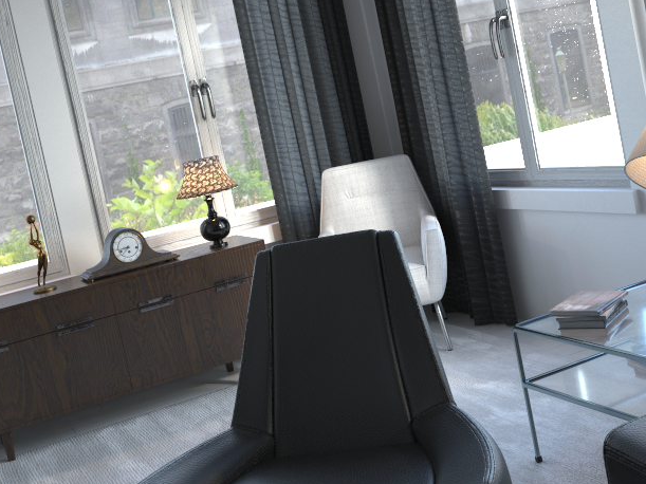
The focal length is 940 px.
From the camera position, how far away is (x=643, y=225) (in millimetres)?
3454

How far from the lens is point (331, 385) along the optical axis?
7.51 feet

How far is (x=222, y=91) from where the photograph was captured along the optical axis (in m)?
4.52

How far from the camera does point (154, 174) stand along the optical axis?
4413mm

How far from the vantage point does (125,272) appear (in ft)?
13.0

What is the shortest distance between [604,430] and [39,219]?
257cm

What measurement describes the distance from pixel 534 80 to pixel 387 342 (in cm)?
200

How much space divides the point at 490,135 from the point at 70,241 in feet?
6.47

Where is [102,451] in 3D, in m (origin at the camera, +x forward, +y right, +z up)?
(3.66, -0.85, -0.81)

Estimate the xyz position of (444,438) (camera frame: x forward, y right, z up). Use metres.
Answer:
(2.03, 0.26, -0.41)

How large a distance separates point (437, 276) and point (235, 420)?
185 cm

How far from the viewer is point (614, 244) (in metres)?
3.62

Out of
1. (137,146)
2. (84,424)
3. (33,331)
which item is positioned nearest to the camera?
(33,331)

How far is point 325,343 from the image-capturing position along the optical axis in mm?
2309

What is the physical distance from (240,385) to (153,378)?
170cm

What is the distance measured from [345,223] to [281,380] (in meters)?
2.25

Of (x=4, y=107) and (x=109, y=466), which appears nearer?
(x=109, y=466)

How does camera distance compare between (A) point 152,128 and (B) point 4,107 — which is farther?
(A) point 152,128

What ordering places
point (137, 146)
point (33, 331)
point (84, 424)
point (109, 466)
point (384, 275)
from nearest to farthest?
point (384, 275) → point (109, 466) → point (33, 331) → point (84, 424) → point (137, 146)

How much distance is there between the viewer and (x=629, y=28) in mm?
3248

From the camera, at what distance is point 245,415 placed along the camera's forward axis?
2317mm

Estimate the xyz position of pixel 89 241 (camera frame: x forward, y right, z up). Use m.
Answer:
(4.28, -1.07, 0.00)
